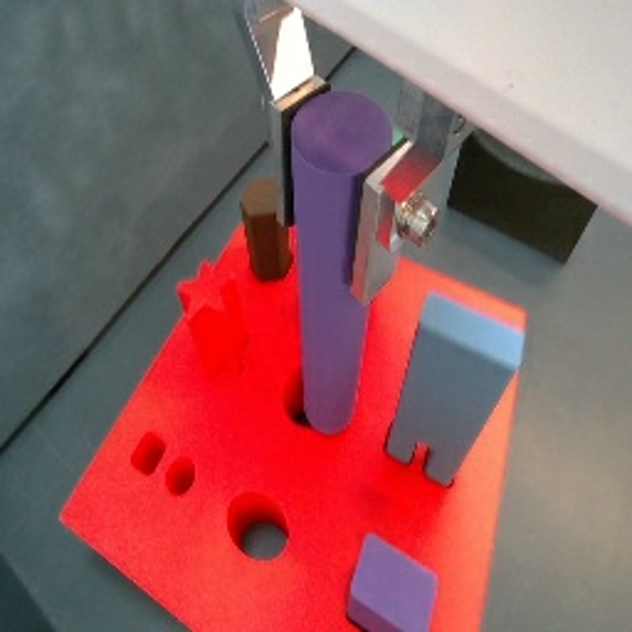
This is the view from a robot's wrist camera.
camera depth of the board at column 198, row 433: 25 cm
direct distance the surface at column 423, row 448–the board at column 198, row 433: 14 cm
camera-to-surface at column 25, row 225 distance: 31 cm
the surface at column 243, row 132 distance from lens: 44 cm
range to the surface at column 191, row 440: 24 cm
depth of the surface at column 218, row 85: 42 cm
